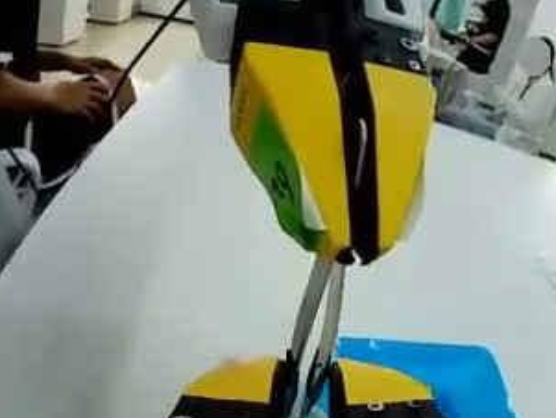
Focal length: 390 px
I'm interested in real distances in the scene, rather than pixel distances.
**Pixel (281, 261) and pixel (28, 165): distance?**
Approx. 19.9 in

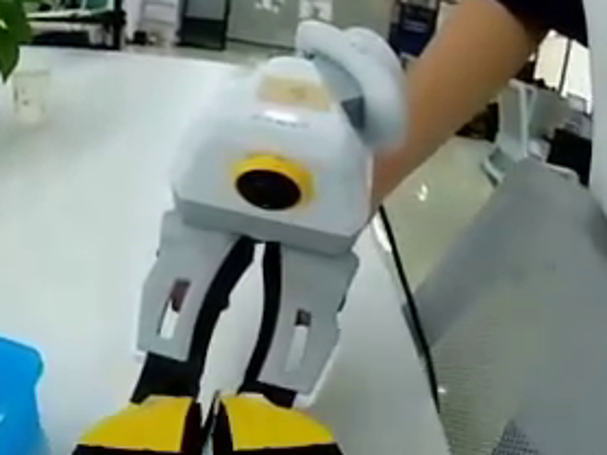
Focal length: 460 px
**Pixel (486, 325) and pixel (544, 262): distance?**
Approx. 2.5 in

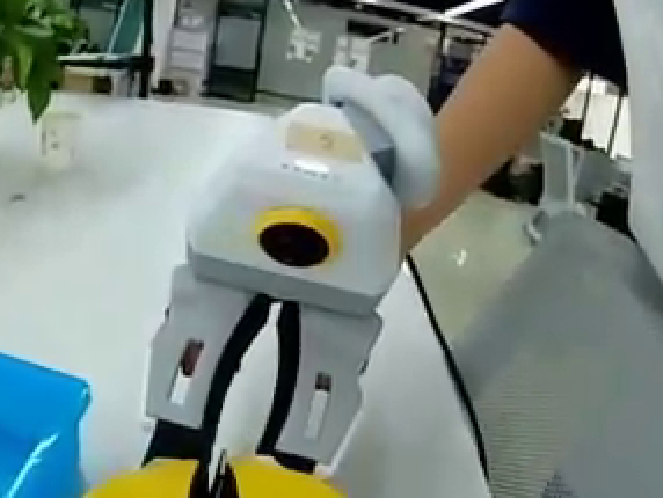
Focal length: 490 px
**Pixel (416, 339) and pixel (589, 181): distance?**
Approx. 201.9 in

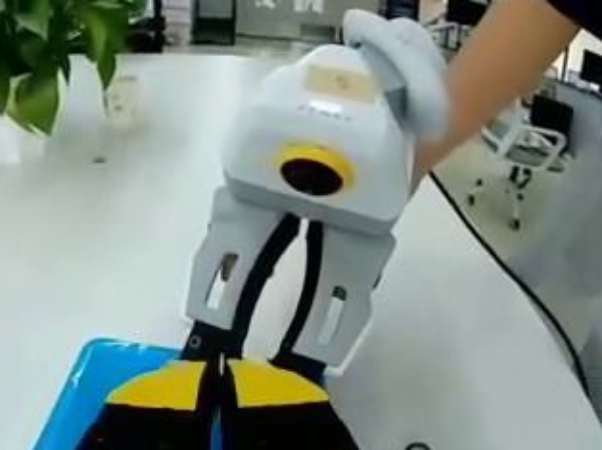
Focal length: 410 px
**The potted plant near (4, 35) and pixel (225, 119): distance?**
Approx. 17.8 in

